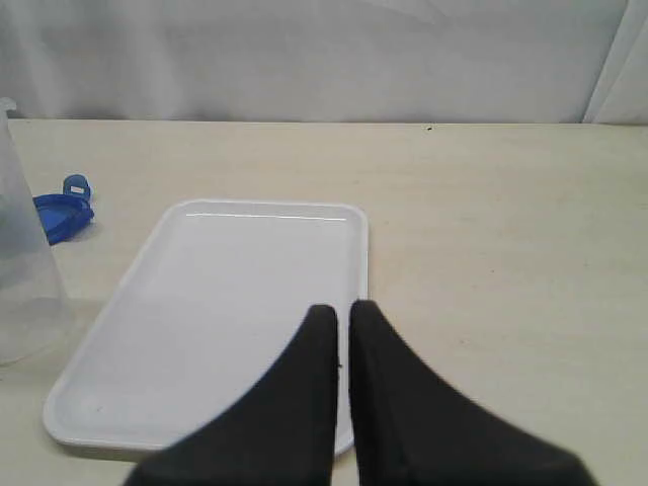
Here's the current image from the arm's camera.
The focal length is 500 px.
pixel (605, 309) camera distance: 15.5 inches
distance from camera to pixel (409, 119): 27.5 inches
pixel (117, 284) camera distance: 17.1 inches
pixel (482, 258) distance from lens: 17.6 inches
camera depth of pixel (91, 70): 27.6 inches
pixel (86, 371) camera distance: 13.8 inches
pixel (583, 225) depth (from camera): 19.2 inches
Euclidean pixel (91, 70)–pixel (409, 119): 17.6 inches
